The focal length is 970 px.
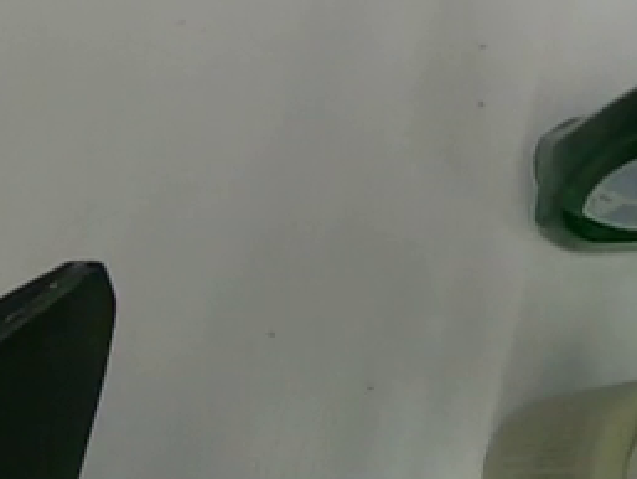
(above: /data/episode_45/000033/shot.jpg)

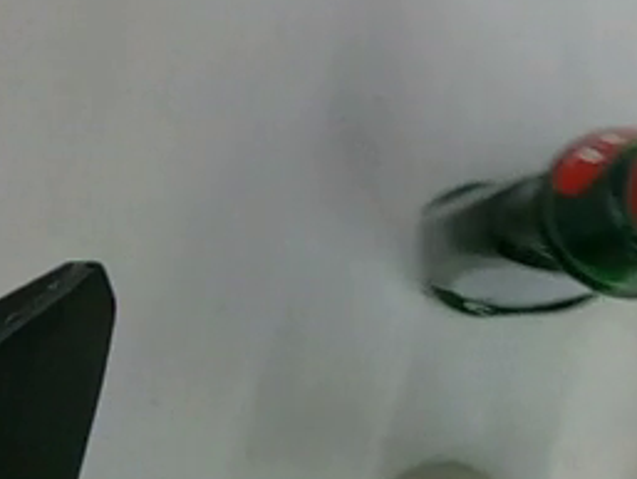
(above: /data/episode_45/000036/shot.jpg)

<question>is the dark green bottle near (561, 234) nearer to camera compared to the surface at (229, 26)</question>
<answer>Yep.</answer>
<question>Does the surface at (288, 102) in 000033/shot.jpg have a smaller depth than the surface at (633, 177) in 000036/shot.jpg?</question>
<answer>Nope.</answer>
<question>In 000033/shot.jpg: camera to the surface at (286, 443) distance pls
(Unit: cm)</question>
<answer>39.3 cm.</answer>
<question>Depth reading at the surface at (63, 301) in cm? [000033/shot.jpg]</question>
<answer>13.4 cm.</answer>
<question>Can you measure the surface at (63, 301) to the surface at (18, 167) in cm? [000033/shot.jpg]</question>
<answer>28.9 cm.</answer>
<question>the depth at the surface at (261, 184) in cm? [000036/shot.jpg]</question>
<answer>42.8 cm.</answer>
